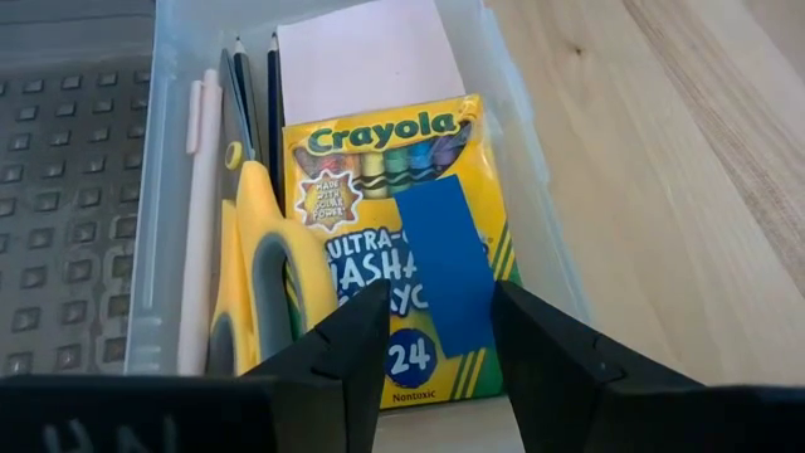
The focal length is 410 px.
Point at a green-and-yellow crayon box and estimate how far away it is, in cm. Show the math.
Pixel: (359, 156)
Edge pixels: (379, 112), (430, 402)
Size in pixels = √((430 − 379)² + (402 − 112)²) = 294 px
Physical size ≈ 8.9 cm
Distance = focal length × physical size / size in pixels = 410 × 8.9 / 294 = 12.4 cm
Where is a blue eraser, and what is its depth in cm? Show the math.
Pixel: (457, 278)
Edge pixels: (427, 182), (477, 348)
Size in pixels = √((477 − 427)² + (348 − 182)²) = 173 px
Physical size ≈ 4.8 cm
Distance = focal length × physical size / size in pixels = 410 × 4.8 / 173 = 11.4 cm
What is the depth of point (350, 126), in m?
0.13
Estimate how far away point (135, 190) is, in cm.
17.4
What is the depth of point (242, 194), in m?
0.13
